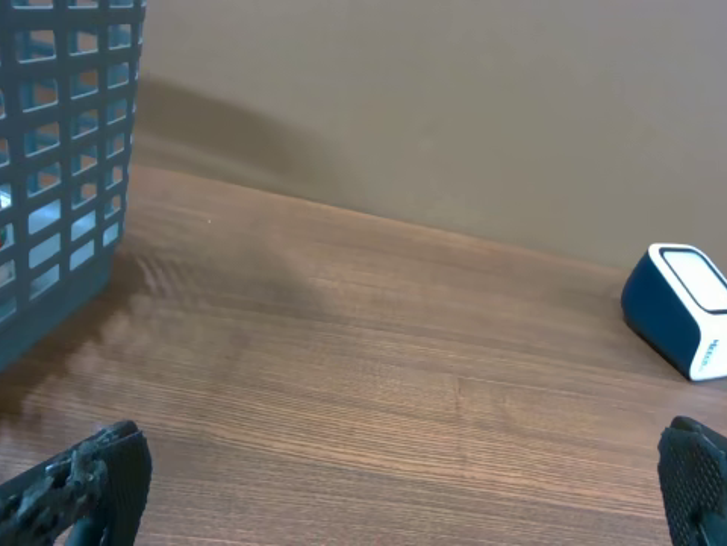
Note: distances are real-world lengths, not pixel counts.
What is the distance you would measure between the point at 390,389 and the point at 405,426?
3.5 centimetres

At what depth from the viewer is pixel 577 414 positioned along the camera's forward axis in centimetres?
37.3

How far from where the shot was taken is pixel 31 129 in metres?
0.258

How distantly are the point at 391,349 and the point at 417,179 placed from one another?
274 mm

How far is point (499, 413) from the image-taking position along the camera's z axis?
360 millimetres

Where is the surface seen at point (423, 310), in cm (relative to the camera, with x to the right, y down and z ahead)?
(5.7, 3.5, 46.1)

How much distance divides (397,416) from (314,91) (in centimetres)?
38.9

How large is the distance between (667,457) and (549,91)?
1.761 ft

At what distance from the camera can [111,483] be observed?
8.2 centimetres

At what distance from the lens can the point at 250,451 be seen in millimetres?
296

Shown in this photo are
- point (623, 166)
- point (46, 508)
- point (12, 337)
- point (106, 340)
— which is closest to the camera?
point (46, 508)

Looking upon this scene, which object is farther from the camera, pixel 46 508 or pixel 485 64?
pixel 485 64

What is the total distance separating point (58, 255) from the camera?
0.315 metres

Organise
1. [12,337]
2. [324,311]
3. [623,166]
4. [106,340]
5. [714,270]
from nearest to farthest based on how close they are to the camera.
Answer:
1. [12,337]
2. [106,340]
3. [324,311]
4. [714,270]
5. [623,166]

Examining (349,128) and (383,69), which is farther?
(349,128)

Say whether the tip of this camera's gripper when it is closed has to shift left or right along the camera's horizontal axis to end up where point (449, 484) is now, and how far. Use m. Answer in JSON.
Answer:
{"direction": "right", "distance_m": 0.046}

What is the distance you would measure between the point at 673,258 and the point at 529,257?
0.175 metres

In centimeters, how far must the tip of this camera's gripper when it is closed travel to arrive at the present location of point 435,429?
25.6

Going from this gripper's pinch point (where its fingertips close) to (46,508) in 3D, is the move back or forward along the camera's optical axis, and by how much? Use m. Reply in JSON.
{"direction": "back", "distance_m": 0.025}

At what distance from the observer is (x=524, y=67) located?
529 mm

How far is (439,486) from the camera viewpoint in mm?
296

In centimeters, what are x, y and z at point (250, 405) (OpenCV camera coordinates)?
(-7.2, 8.6, 32.6)

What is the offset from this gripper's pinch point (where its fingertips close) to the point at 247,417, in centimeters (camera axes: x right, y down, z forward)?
(-8.0, 5.7, 22.2)

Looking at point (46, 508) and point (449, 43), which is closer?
point (46, 508)

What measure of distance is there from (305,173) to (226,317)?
271 mm

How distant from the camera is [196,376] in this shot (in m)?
0.340

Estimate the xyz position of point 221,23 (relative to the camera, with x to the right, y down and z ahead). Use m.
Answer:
(-0.151, -0.268, 0.541)
